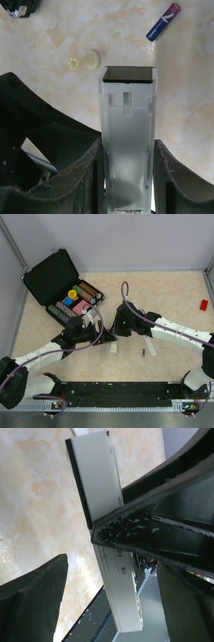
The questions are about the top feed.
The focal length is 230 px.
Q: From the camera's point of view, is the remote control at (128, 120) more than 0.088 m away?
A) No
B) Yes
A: B
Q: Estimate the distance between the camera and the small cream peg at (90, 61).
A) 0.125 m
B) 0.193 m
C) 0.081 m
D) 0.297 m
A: D
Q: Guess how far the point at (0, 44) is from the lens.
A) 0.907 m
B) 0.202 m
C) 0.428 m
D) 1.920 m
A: C
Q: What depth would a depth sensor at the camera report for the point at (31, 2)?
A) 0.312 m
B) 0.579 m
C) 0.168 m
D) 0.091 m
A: A
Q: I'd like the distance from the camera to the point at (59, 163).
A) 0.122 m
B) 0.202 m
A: B
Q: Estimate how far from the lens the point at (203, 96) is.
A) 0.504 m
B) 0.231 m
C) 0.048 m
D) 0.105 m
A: B
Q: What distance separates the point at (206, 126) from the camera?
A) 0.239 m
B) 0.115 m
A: A
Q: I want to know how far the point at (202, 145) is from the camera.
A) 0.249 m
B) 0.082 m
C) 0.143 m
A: A
